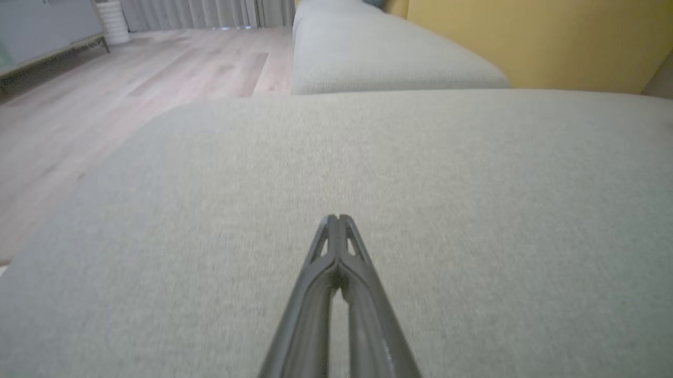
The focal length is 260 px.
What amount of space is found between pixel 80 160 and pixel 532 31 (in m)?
1.513

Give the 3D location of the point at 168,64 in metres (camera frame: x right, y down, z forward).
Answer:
(-1.264, -1.029, 1.886)

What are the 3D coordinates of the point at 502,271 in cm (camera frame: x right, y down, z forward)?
(11.6, 5.0, 17.7)

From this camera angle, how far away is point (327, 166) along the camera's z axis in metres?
0.255

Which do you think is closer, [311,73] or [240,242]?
[240,242]

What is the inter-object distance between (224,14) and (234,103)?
351.2 cm

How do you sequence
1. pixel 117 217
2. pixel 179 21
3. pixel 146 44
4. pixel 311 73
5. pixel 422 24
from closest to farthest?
pixel 117 217, pixel 311 73, pixel 422 24, pixel 146 44, pixel 179 21

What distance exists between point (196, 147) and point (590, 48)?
0.798 metres

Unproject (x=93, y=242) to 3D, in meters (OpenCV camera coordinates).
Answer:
(-0.195, 0.034, 0.199)

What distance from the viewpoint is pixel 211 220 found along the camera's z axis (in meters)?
0.209

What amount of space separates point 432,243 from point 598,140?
10.82 inches

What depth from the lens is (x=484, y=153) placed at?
0.266 metres

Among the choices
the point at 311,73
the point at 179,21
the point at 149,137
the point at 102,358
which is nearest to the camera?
the point at 102,358

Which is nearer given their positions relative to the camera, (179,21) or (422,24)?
(422,24)

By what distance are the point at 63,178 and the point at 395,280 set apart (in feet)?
4.000

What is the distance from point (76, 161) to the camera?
3.063 ft

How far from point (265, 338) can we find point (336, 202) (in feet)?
0.374

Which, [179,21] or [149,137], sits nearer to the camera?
[149,137]

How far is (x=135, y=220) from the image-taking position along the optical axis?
0.213 metres

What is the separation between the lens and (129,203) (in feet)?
0.750

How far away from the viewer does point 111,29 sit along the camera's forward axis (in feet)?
7.610

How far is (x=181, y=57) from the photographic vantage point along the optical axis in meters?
2.028

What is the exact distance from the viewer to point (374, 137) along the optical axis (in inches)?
11.53
